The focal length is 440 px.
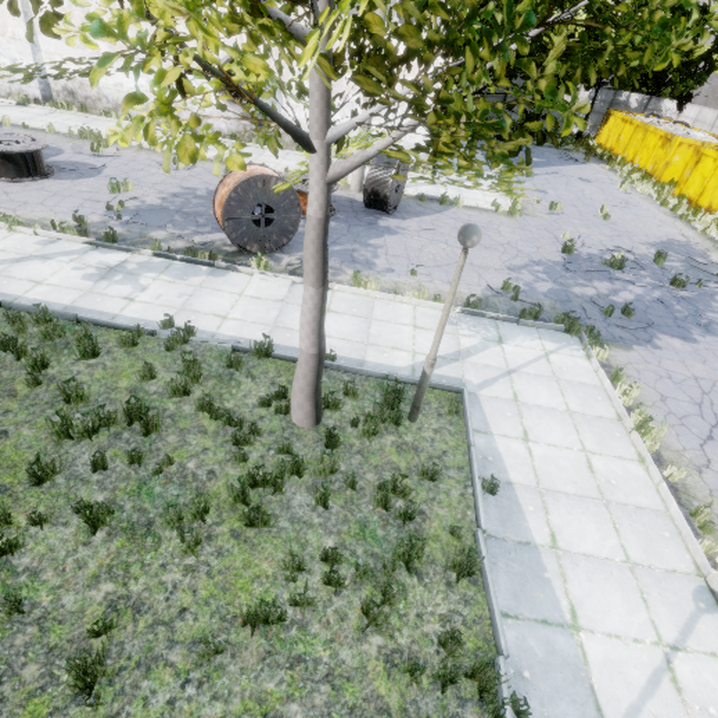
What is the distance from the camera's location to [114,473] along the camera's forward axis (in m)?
5.95

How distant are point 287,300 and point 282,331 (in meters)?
1.30

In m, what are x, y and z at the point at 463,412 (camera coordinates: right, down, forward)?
(1.87, 0.95, 7.99)

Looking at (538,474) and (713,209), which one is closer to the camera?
(538,474)

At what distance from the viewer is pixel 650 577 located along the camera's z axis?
19.6 ft

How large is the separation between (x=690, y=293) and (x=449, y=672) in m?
14.3

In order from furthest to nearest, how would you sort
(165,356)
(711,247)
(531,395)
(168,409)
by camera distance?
1. (711,247)
2. (531,395)
3. (165,356)
4. (168,409)

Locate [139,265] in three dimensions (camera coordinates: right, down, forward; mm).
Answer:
(-5219, -2222, 10410)

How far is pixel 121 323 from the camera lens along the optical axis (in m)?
8.32

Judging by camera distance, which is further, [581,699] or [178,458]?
[178,458]

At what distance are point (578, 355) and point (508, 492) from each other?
485 cm

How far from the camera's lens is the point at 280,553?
17.8ft

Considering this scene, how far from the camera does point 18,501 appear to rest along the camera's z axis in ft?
17.9

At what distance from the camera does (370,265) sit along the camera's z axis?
40.3ft

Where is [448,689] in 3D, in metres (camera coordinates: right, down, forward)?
(0.91, 3.39, 4.59)

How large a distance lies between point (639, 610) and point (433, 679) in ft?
9.44

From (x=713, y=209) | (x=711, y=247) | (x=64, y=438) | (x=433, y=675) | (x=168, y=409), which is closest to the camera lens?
(x=433, y=675)

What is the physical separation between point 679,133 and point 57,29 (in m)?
34.6

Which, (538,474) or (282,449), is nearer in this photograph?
(282,449)

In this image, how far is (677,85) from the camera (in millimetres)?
36239

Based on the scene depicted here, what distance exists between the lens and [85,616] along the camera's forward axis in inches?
180

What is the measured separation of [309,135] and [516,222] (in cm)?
1450

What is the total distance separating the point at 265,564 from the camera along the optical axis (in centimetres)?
530
